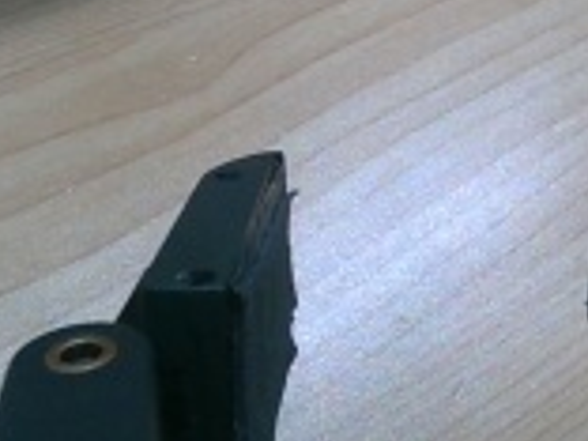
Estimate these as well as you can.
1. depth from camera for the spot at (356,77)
18.0 centimeters.
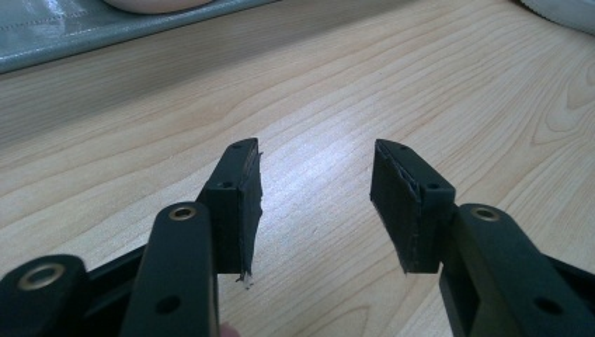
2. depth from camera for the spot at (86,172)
14.0 centimeters.
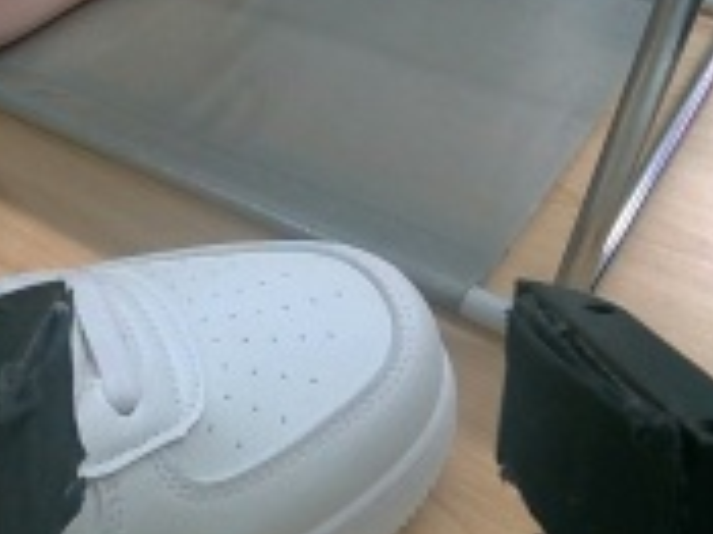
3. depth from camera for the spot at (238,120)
37.3 centimeters.
